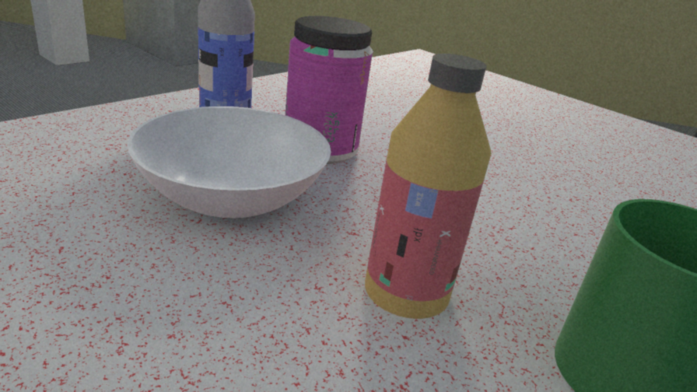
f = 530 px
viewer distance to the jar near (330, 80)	19 in
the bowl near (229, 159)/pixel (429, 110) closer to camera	pixel (429, 110)
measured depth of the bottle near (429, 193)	12 in
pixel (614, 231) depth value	11 in
